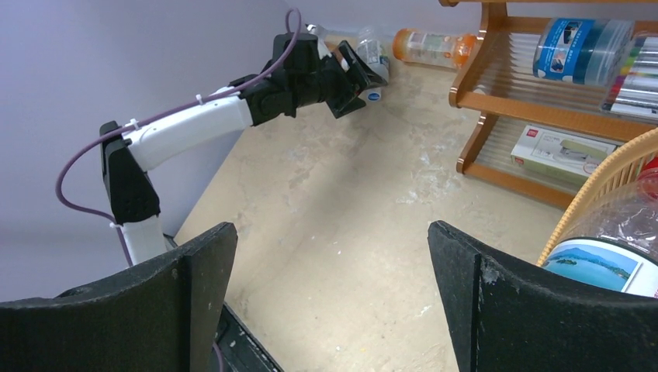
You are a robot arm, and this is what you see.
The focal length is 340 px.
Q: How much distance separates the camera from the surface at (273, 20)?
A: 93 cm.
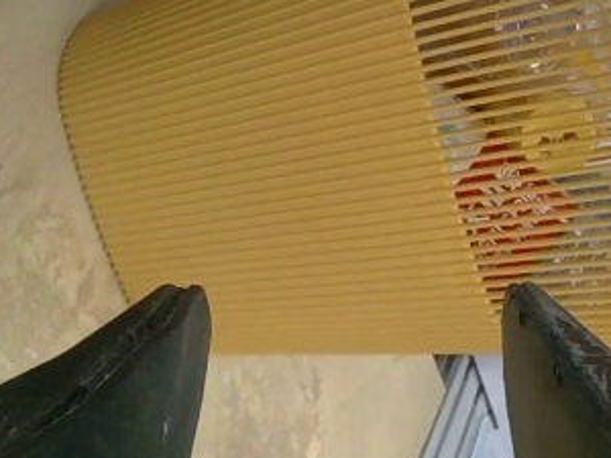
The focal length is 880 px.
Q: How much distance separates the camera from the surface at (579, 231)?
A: 33 cm.
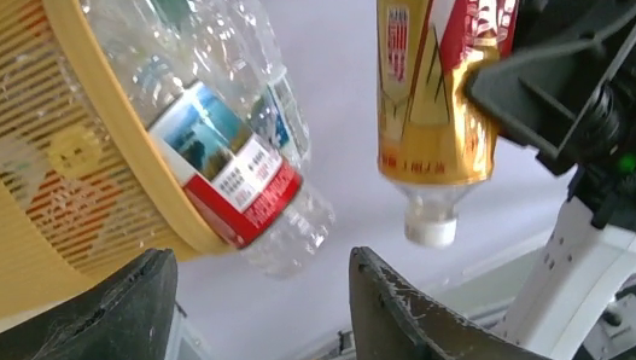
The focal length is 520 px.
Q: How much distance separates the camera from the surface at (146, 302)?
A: 11 cm.
